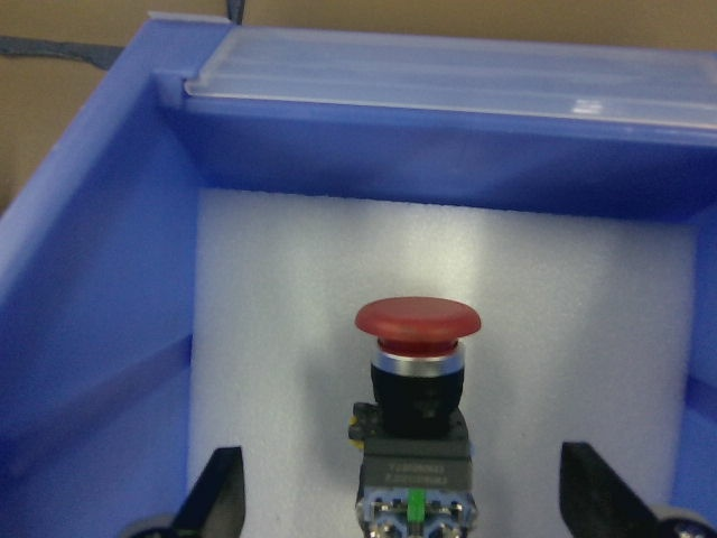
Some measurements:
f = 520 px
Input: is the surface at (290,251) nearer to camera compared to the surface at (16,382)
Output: no
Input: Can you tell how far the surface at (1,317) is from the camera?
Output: around 0.094 metres
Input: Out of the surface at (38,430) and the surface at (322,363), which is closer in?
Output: the surface at (38,430)
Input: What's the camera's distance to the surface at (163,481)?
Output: around 0.171 metres
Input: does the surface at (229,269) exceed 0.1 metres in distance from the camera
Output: yes
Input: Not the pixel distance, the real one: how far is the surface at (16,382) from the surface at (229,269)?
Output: around 0.093 metres
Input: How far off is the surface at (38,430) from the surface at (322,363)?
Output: around 0.098 metres
